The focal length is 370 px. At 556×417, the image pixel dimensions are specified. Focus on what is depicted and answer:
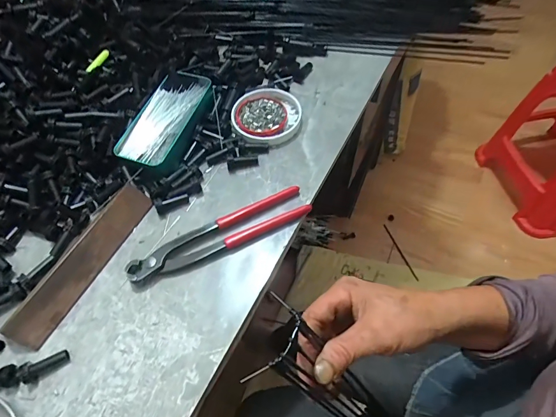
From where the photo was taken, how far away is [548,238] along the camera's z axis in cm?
133.6

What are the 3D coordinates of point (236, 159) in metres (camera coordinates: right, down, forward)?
(-0.049, -0.059, 0.446)

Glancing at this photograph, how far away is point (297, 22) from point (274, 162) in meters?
0.274

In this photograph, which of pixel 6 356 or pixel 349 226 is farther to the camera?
pixel 349 226

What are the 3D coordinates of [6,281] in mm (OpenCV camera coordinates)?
(-277, 74, 378)

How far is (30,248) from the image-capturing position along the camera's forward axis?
16.08 inches

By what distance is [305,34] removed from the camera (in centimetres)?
60.1

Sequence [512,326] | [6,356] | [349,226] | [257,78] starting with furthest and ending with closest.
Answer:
1. [349,226]
2. [257,78]
3. [6,356]
4. [512,326]

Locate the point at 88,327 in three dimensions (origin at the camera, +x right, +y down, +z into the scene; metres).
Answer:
(-0.182, 0.115, 0.357)

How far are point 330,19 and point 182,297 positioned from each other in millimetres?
496

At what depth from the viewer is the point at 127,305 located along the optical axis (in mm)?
368

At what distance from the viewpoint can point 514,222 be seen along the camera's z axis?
1392mm

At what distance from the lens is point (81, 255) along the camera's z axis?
1.239 feet

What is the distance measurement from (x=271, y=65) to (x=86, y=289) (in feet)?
1.270

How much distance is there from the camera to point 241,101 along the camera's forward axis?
0.500m

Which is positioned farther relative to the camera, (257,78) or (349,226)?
(349,226)

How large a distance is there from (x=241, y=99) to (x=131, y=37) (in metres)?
0.217

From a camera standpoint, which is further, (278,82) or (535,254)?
(535,254)

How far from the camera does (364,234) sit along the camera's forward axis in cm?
130.1

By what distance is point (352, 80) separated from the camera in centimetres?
53.7

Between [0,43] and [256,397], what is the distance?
628 millimetres

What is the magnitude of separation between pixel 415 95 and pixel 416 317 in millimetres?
1239

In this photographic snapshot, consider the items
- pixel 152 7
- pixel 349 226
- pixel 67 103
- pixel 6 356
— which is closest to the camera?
pixel 6 356
